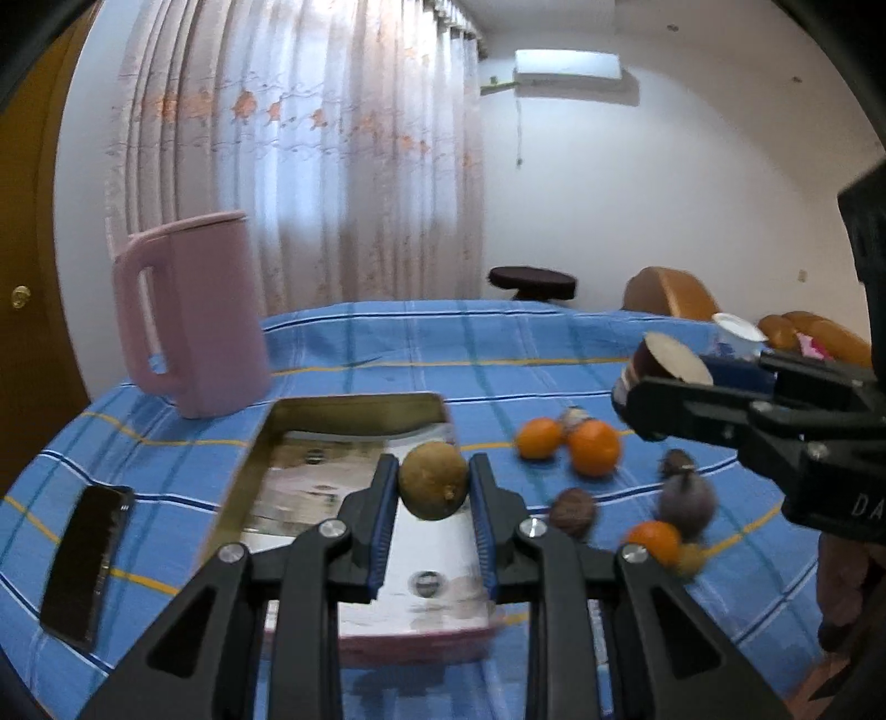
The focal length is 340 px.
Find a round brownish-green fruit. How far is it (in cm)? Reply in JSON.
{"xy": [433, 479], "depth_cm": 10.6}
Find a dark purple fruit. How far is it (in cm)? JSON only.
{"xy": [685, 502], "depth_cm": 17.1}
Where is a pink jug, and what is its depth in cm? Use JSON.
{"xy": [191, 315], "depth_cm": 27.1}
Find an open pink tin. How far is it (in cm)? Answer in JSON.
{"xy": [354, 407], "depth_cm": 28.0}
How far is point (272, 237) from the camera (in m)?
0.983
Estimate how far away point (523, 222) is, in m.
2.366
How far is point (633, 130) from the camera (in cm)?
167.4
